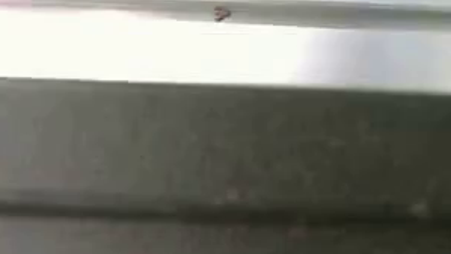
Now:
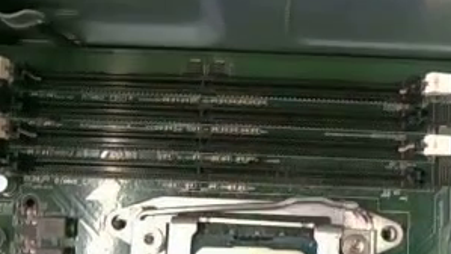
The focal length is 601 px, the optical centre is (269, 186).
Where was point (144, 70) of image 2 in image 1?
out of view
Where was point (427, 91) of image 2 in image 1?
out of view
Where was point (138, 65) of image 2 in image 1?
out of view
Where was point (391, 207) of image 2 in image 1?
out of view
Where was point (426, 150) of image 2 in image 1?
out of view
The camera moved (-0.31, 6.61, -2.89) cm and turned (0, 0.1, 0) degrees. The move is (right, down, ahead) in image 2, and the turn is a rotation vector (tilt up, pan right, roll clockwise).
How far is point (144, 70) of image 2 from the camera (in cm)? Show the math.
In image 1: out of view, so can't triangulate
Depth ≈ 21.3 cm
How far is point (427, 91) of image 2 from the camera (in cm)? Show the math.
In image 1: out of view, so can't triangulate
Depth ≈ 19.7 cm
